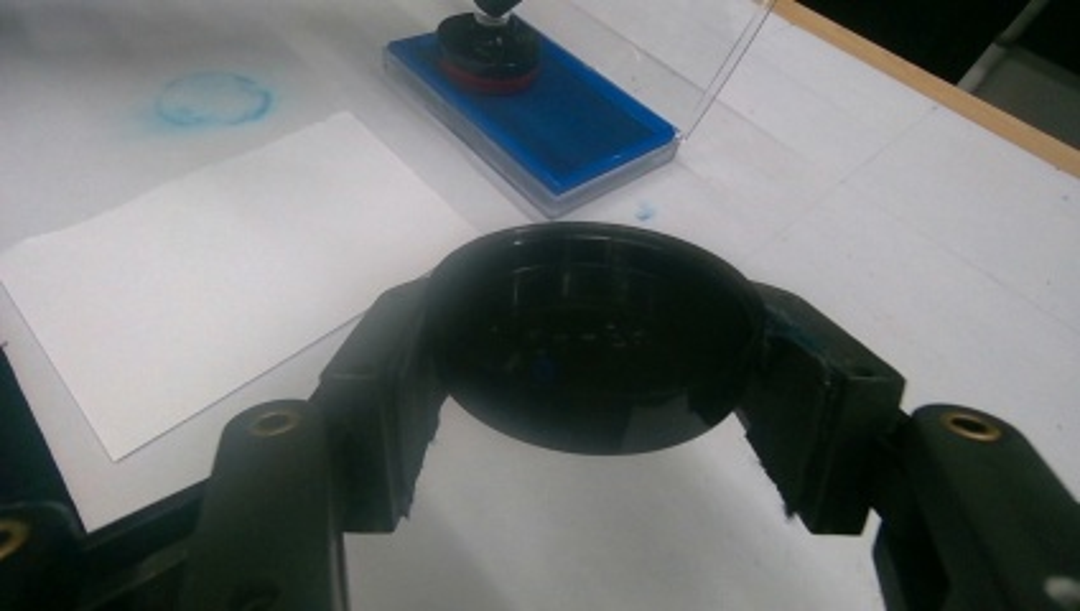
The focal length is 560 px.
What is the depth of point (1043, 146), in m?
0.40
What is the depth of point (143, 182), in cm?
22.2
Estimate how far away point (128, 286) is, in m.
0.19
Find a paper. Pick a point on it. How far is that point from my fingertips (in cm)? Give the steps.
Where the fingertips would meet: pixel (582, 337), depth ≈ 11.2 cm
Paper: pixel (230, 268), depth ≈ 20.3 cm
Forward = object depth - fingertip depth = 20.3 - 11.2 = 9.1 cm
Right of the fingertips ≈ -12.2 cm
Down from the fingertips ≈ -2.0 cm
Total distance = √(forward² + right² + down²) = √(9.1² + (-12.2)² + (-2.0)²) = 15.4 cm
